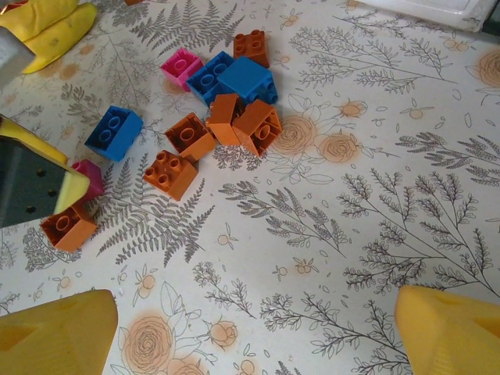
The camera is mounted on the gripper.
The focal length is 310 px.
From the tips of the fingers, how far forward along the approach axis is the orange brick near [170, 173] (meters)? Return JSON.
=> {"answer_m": 0.163}
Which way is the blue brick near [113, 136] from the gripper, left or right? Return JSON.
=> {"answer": "left"}
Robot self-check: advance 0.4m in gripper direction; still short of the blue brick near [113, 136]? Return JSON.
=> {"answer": false}
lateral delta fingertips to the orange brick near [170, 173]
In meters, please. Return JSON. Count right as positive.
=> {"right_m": -0.067}
